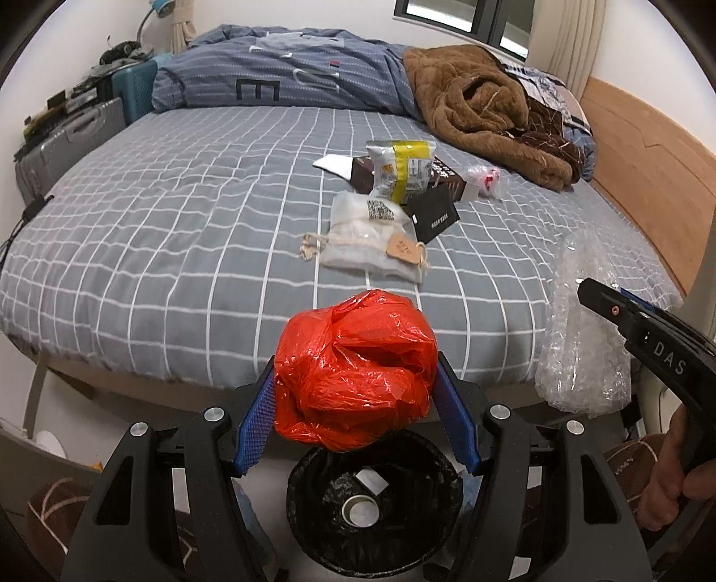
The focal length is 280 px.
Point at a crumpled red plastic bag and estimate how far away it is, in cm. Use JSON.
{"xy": [354, 372], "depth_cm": 9.7}
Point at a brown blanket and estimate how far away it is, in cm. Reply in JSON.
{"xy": [483, 108], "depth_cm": 64.5}
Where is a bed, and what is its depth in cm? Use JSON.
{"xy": [179, 251], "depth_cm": 25.6}
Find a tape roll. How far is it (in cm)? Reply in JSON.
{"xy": [360, 511], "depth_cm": 47.0}
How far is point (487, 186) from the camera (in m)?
0.43
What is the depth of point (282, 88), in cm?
69.3
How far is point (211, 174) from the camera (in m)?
0.37
